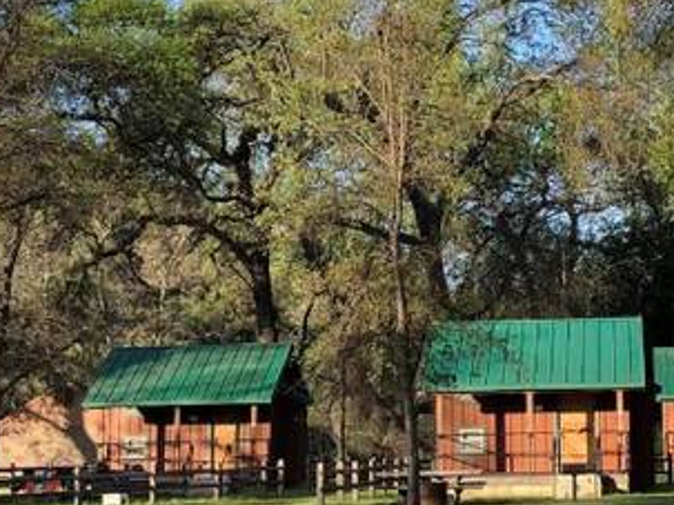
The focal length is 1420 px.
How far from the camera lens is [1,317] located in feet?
75.9

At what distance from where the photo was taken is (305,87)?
143ft

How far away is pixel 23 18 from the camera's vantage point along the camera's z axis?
22792mm

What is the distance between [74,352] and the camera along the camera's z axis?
1814 inches

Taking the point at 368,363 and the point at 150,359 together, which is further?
the point at 150,359

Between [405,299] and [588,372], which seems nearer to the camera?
[405,299]

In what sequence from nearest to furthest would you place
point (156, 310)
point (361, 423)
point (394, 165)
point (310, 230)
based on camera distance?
point (394, 165) → point (310, 230) → point (361, 423) → point (156, 310)

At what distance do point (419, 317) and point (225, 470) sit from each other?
48.2 ft

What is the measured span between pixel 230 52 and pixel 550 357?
17.1 metres

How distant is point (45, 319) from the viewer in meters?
23.5

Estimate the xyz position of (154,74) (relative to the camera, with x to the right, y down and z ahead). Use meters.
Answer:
(-6.07, -5.94, 47.80)

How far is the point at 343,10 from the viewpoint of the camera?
1333 inches

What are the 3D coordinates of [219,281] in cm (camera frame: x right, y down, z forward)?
(-486, 120, 5903)

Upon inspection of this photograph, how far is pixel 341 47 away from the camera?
32541mm

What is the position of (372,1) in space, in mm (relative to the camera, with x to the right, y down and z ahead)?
(815, -5699, 32306)

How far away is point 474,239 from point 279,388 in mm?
11331

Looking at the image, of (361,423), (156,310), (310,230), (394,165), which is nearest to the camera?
(394,165)

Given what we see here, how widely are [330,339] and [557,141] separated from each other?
18.2 meters

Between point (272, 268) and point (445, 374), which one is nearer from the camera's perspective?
point (445, 374)

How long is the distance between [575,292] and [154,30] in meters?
19.4

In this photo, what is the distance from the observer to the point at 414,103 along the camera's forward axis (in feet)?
105

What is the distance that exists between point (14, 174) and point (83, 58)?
15.3 meters

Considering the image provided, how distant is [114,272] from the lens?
52779 mm
